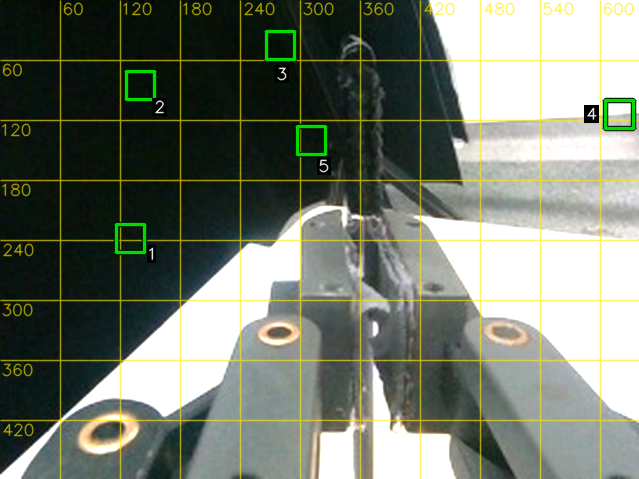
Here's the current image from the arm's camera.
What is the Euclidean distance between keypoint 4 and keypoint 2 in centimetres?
Approximately 135.1 centimetres.

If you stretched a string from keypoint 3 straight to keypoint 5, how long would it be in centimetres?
Approximately 25.4 centimetres.

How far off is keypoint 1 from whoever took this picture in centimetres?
Approximately 118.0 centimetres.

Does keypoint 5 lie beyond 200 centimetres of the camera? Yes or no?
No.

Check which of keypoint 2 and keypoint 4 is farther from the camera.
Keypoint 4.

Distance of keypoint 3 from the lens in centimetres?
Approximately 122.2 centimetres.

